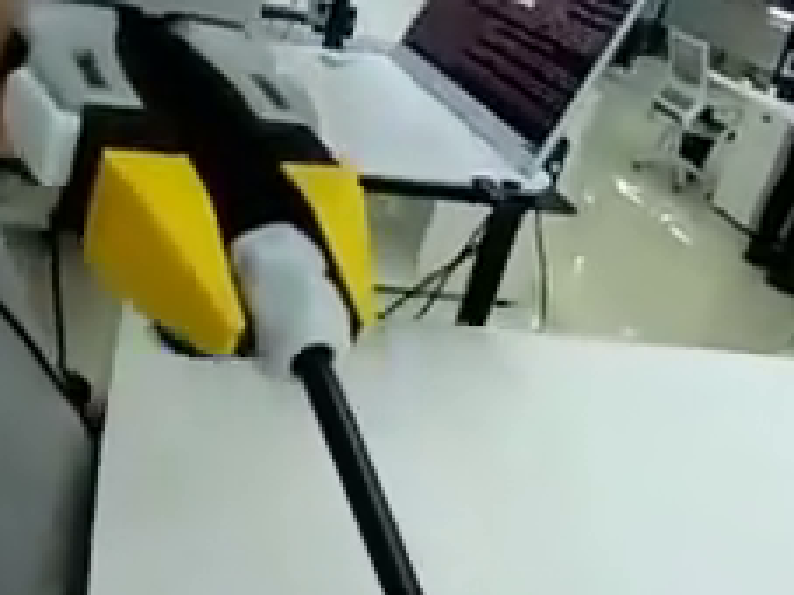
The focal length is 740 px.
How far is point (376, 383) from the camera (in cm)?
55.5
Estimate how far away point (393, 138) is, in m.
0.60
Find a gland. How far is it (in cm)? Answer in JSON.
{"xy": [281, 302], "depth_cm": 14.3}
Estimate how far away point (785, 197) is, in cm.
327.7
